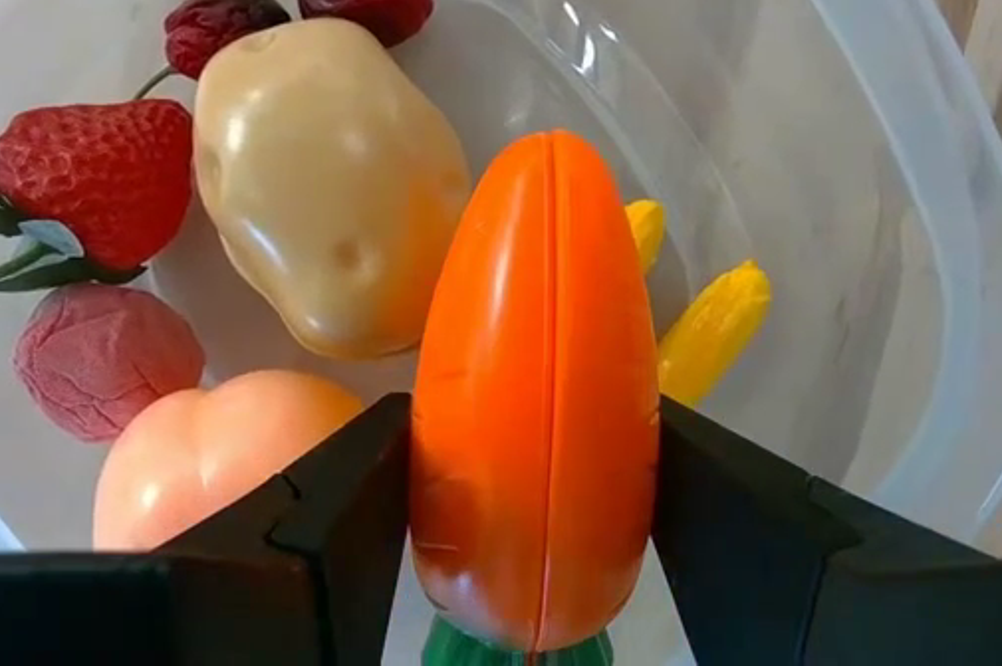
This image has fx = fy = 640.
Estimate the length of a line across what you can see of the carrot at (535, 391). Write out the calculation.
Actual size ≈ 3.3 cm
Opposite edges: (416, 389), (658, 395)
Size in the image = √((658 - 416)² + (395 - 389)²) = 242 px
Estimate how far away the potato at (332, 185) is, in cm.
11.2
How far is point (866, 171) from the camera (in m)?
0.132
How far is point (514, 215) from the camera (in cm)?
8.2
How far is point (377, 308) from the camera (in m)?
0.112
